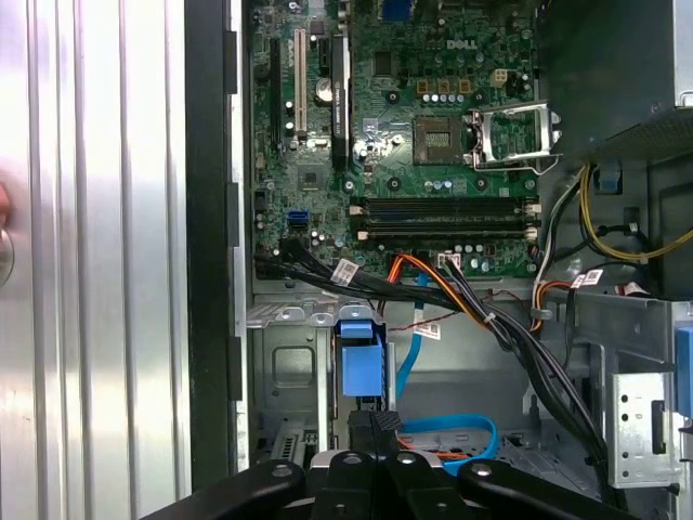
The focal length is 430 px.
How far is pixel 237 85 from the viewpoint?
21.3 cm

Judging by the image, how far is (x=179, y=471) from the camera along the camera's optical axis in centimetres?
38.2

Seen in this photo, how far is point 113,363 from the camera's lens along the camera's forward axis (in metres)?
0.38

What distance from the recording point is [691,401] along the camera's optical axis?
0.22 metres

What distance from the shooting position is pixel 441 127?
367 mm

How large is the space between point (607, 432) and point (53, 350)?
42.7 centimetres

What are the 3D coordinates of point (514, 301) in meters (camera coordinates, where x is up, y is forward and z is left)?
(-0.032, 0.379, -0.151)

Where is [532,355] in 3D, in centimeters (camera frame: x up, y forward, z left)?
(-6.1, 28.8, -12.7)

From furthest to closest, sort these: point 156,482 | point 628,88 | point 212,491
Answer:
1. point 156,482
2. point 628,88
3. point 212,491

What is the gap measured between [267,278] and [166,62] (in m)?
0.22

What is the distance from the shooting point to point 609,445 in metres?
0.23

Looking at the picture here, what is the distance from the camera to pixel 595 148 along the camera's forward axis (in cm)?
31.0

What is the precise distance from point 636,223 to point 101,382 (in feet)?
1.64

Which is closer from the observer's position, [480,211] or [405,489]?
[405,489]

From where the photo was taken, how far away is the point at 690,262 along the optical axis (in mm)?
334

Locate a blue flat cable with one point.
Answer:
(452, 419)

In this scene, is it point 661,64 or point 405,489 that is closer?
point 405,489

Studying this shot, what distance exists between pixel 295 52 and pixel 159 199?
17.4 cm
